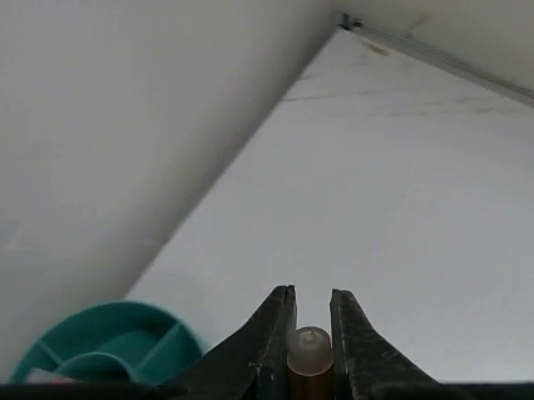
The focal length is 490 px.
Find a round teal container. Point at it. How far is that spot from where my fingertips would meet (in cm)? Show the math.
Where the fingertips would meet: at (316, 298), depth ≈ 14.9 cm
Round teal container: at (129, 341), depth ≈ 37.6 cm
Forward = object depth - fingertip depth = 37.6 - 14.9 = 22.7 cm
Right of the fingertips ≈ -15.3 cm
Down from the fingertips ≈ 5.8 cm
Total distance = √(forward² + right² + down²) = √(22.7² + (-15.3)² + 5.8²) = 28.0 cm
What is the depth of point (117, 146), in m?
0.414
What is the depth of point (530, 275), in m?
0.457
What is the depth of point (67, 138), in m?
0.367
